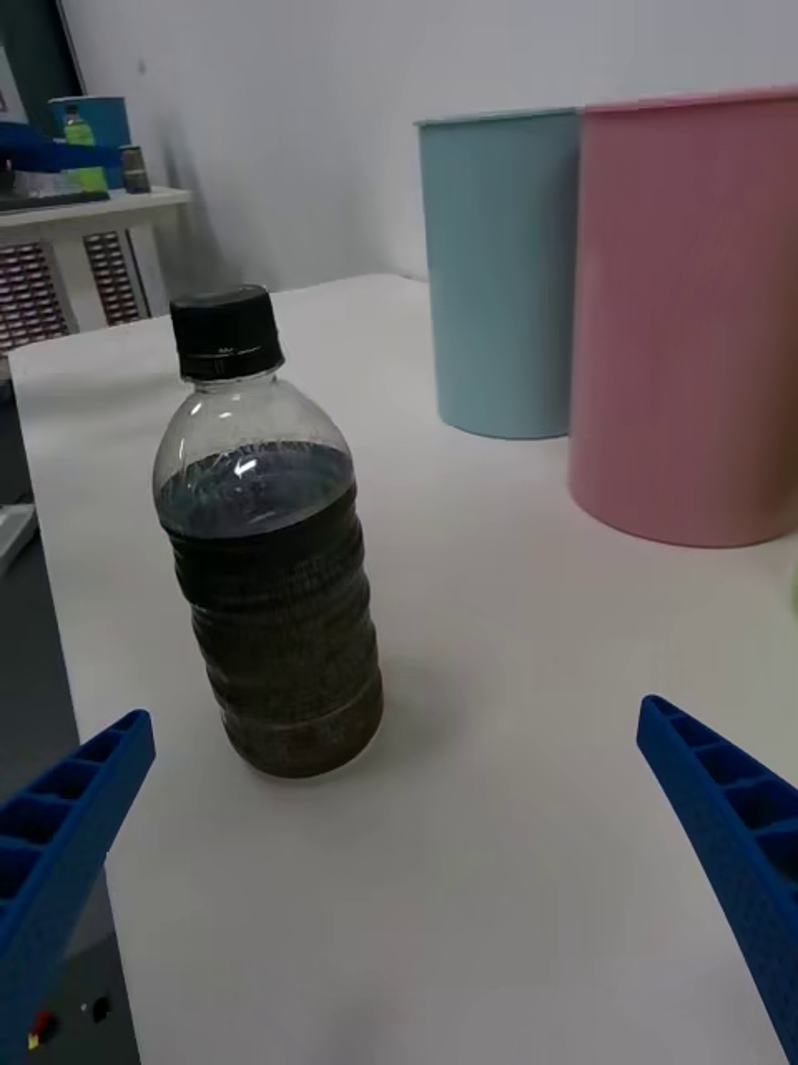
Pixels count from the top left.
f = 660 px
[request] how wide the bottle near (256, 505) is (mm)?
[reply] I'd say 62 millimetres.
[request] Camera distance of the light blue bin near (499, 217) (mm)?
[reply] Estimated at 427 millimetres.
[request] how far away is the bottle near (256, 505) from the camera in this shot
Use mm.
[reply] I'd estimate 199 millimetres.
